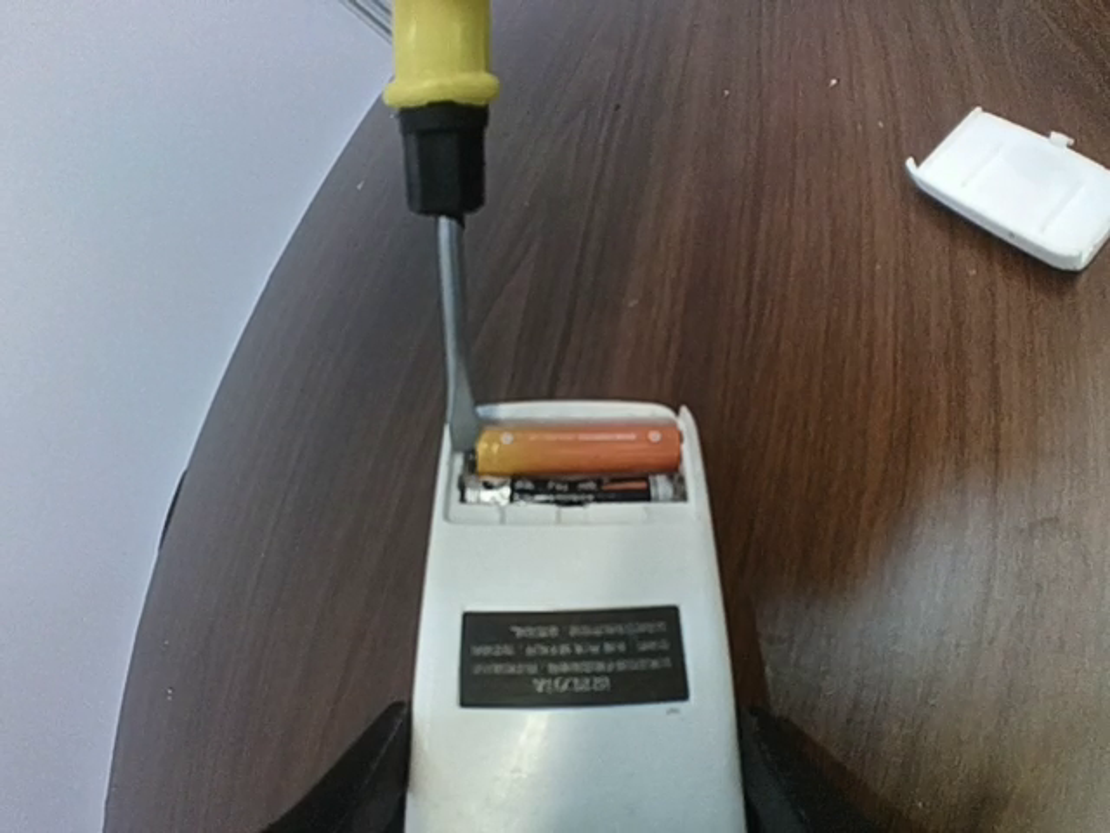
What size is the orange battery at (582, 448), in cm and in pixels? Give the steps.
True span: about 4.1 cm
Opposite edges: (475, 450), (680, 447)
Apparent span = sqrt((680 - 475)^2 + (450 - 447)^2) = 205 px
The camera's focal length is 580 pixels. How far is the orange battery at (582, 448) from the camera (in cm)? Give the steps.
Distance = focal length * true span / apparent span = 580 * 4.1 / 205 = 11.6 cm
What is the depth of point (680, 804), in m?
0.074
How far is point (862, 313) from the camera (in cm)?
11.6
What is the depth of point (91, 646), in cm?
40.9
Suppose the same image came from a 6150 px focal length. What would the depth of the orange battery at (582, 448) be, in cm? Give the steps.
Distance = focal length * true span / apparent span = 6150 * 4.1 / 205 = 123.0 cm
